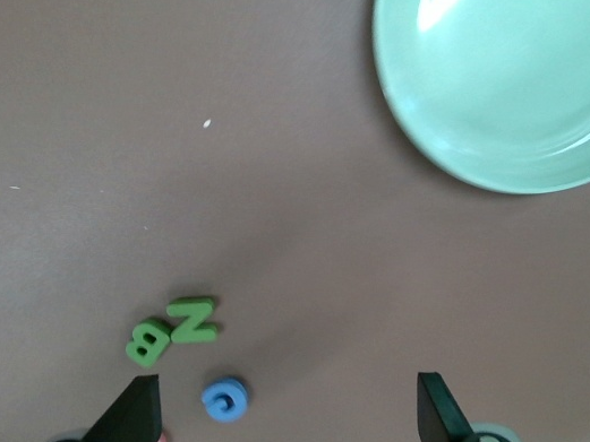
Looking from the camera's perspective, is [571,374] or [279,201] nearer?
[279,201]

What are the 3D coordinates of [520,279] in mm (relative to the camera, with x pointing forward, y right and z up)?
(307, 163, -43)

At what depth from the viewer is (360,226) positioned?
30.0 centimetres

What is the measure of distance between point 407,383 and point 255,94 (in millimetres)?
238

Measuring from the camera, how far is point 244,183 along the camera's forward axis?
11.58 inches

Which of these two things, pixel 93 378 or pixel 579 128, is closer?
pixel 579 128

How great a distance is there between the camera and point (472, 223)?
0.297 metres

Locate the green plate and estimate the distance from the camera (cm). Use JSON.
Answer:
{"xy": [531, 62], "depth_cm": 26.8}

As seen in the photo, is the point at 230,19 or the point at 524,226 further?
the point at 524,226

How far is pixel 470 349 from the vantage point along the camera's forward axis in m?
0.321

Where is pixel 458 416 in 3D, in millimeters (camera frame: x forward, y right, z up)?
(115, 44, -53)

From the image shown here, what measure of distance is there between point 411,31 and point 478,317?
0.204m

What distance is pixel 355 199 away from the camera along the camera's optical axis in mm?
295

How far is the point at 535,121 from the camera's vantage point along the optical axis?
27.6cm

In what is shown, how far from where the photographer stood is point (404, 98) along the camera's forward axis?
10.32 inches

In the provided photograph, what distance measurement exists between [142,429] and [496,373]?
0.927 ft

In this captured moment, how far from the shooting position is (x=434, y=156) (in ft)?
0.861

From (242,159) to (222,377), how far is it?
0.537ft
